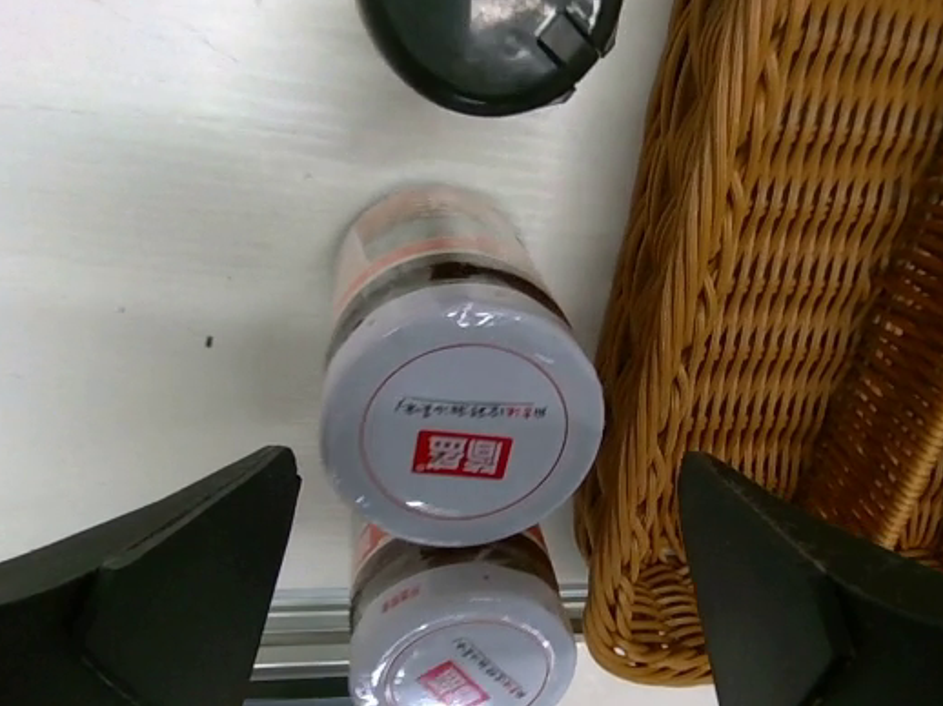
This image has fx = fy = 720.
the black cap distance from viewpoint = 0.101 metres.
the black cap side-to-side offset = 0.002 metres right.
